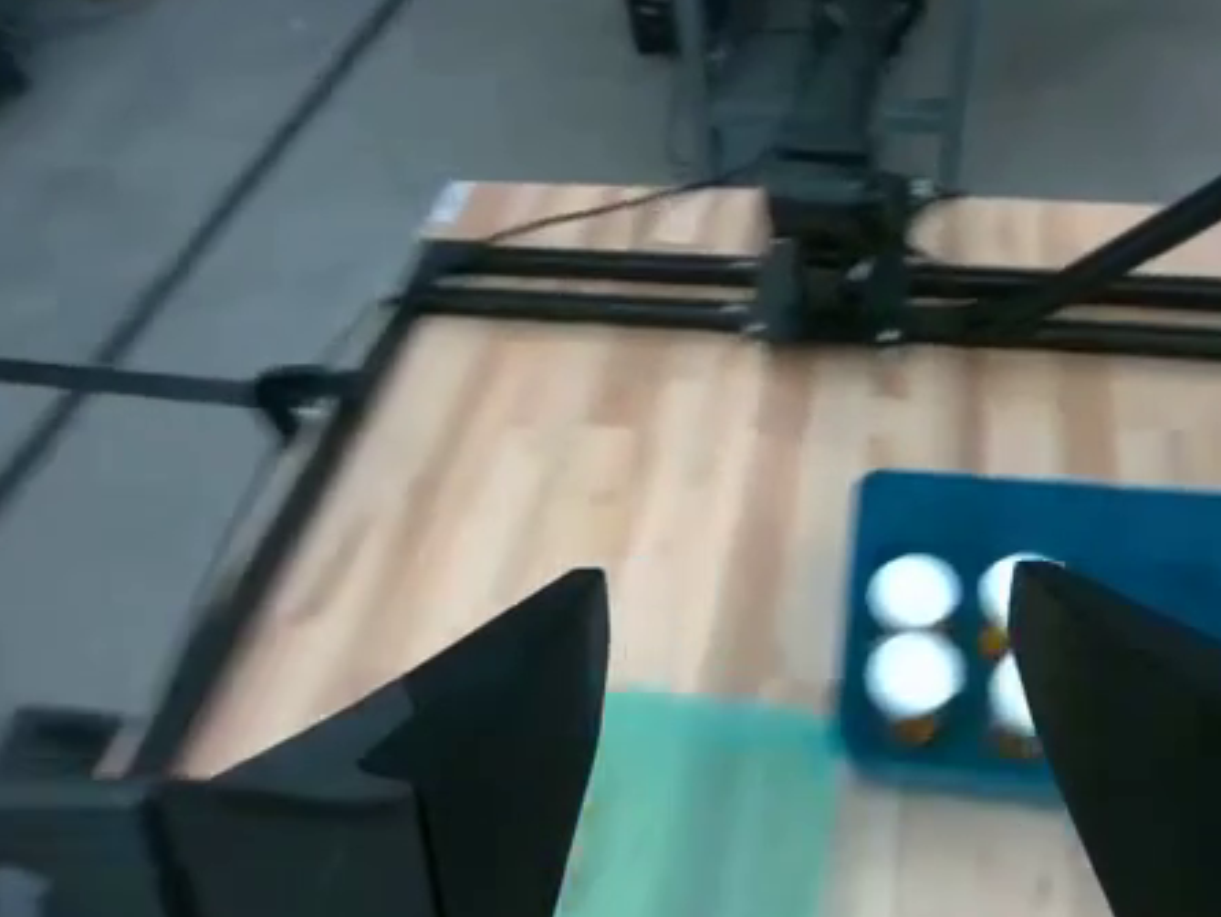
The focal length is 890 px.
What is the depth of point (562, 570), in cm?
61.6
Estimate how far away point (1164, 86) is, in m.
2.171
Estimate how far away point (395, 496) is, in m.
0.669
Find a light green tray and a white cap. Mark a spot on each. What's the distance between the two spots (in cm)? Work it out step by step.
Light green tray: at (699, 860), depth ≈ 49.2 cm
White cap: at (913, 663), depth ≈ 47.8 cm
Offset in the image plane ≈ 16.2 cm
Depth offset = 49.2 - 47.8 = 1.4 cm
Distance = √(offset in the image plane² + depth offset²) = √(16.2² + 1.4²) = 16.3 cm
